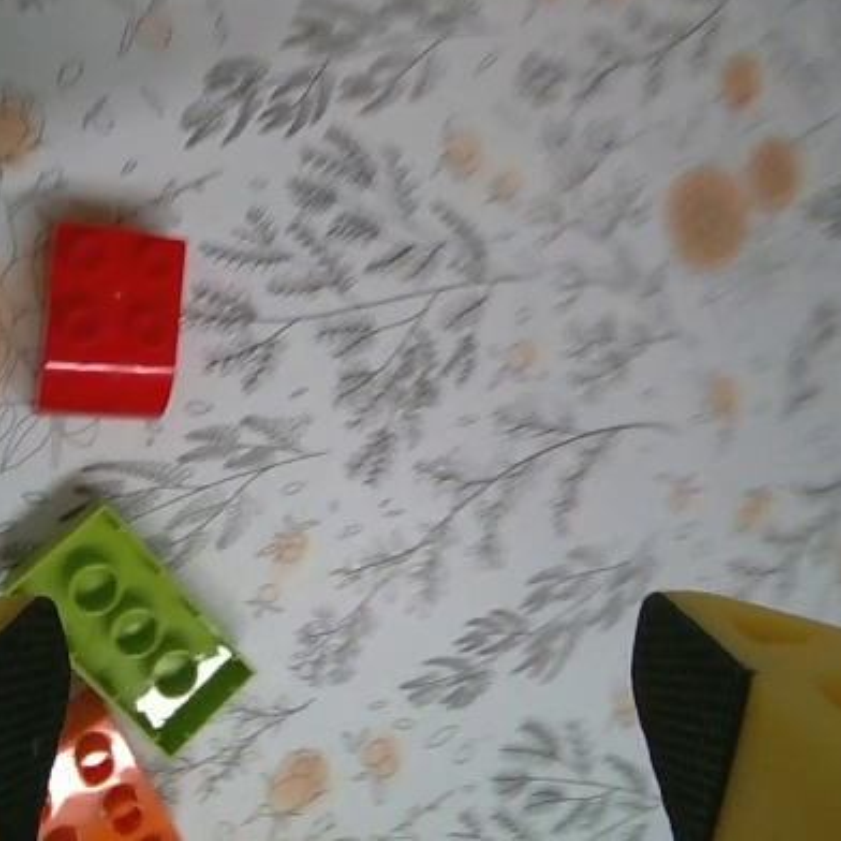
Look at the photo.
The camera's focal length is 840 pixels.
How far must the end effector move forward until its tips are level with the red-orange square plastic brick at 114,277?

0.115 m along the approach axis.

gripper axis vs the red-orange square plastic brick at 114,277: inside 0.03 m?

nope

